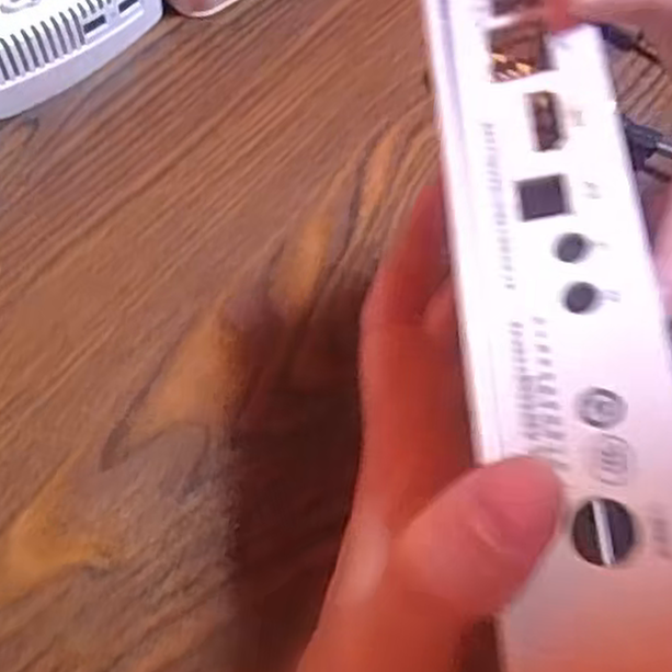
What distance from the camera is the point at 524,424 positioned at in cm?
14.3

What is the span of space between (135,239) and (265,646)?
0.551 ft

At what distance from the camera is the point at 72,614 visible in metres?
0.265

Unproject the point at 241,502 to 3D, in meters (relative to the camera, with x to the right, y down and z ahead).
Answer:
(-0.034, 0.058, 0.288)

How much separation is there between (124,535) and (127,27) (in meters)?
0.243

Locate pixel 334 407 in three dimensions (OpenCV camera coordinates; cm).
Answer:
(-0.2, 2.6, 30.5)

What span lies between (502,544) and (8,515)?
209mm

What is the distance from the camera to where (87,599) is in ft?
0.877

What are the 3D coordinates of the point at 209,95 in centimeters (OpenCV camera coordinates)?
(-6.1, -11.4, 37.9)

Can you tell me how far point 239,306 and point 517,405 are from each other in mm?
193

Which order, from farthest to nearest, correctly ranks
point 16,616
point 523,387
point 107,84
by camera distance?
1. point 107,84
2. point 16,616
3. point 523,387

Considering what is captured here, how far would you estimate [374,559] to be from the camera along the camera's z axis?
0.572ft

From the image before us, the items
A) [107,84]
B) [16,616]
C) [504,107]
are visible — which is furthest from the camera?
[107,84]

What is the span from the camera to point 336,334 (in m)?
0.319

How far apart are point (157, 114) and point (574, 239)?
0.267 m

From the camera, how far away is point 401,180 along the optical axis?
0.356 m

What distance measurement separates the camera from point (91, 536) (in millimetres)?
277

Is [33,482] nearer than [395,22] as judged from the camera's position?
Yes

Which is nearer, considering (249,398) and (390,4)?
(249,398)

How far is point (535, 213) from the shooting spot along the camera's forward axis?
15.9 centimetres

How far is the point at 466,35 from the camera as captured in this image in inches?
7.25

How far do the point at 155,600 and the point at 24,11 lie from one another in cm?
25.6
